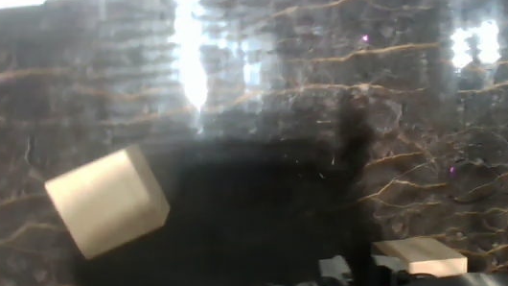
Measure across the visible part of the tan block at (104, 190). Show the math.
Real span: about 4.9 cm
Endpoints: (91, 162), (127, 241)
Span in the image = sqrt((127 - 91)^2 + (241 - 162)^2) = 87 px
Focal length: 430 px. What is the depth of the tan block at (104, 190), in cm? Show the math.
Depth = focal length * real span / span in the image = 430 * 4.9 / 87 = 24.2 cm
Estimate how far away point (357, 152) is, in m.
0.324
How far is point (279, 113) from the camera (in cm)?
31.0
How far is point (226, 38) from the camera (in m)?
0.296
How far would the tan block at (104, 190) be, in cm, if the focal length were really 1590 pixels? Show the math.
Depth = focal length * real span / span in the image = 1590 * 4.9 / 87 = 89.6 cm
